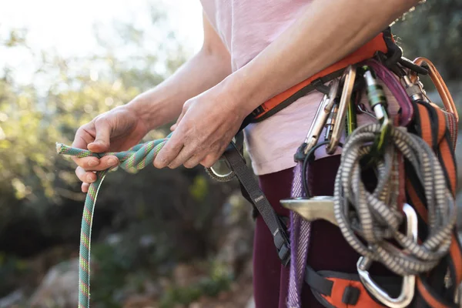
1. Estimate the distance between the camera and the silver carabiner at (341, 109).
a. 698 millimetres
b. 330 millimetres
a. 698 millimetres
2. I want to know how far the harness buckle at (282, 246) is from the camera.
a. 1692 millimetres
b. 760 millimetres
c. 1134 millimetres
b. 760 millimetres
3. Which of the two, point (415, 262) or point (123, 126), is further from the camera?
a. point (123, 126)
b. point (415, 262)
a. point (123, 126)
4. Could you estimate how far the orange harness waist belt is from the camera?
a. 736 millimetres
b. 428 millimetres
a. 736 millimetres
